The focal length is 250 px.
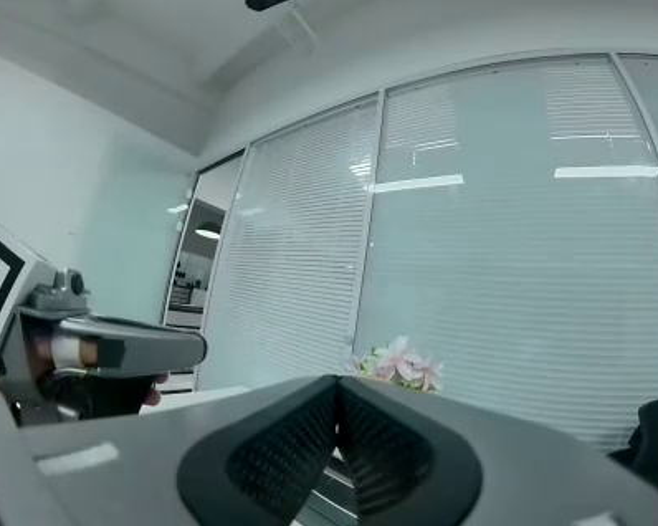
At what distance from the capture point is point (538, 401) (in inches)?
20.04

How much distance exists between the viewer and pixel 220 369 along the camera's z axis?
136.2 cm

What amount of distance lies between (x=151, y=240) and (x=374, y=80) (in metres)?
2.282

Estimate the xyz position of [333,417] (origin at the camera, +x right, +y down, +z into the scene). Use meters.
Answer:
(0.001, 0.066, 0.098)

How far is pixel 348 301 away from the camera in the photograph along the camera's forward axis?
957 mm

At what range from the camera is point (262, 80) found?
2.023 m

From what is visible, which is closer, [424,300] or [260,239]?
[424,300]

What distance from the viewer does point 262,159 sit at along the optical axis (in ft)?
5.379

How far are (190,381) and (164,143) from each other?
253.5cm

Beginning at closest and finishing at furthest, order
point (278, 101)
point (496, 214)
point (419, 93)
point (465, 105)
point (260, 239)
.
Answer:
point (496, 214) < point (465, 105) < point (419, 93) < point (260, 239) < point (278, 101)

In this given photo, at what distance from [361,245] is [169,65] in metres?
2.977

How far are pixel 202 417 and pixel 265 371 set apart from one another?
1.205m

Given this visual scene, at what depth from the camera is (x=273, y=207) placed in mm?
1408

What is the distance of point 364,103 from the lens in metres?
1.188

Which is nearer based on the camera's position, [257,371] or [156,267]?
[257,371]

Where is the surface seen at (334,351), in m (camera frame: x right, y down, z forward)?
(0.021, 0.344, 0.940)

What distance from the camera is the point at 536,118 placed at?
0.659 meters

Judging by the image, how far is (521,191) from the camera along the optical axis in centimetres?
66.1

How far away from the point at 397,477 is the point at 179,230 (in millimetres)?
2717

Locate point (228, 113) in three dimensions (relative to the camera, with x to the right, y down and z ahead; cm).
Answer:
(-104.8, -154.5, 226.2)

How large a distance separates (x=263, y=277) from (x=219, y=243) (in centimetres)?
61.9

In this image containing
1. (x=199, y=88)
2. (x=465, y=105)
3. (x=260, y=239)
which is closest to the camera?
(x=465, y=105)

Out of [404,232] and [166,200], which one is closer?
[404,232]
